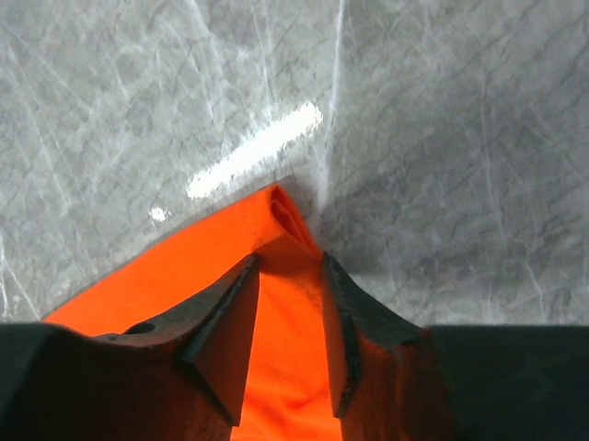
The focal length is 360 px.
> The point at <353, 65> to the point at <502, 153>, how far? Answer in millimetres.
56
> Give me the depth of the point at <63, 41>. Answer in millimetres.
154
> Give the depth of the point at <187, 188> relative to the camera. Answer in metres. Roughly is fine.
0.16
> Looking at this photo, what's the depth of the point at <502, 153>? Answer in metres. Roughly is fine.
0.11
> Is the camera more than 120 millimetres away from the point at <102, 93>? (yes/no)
Yes
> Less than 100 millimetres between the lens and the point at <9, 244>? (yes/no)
No
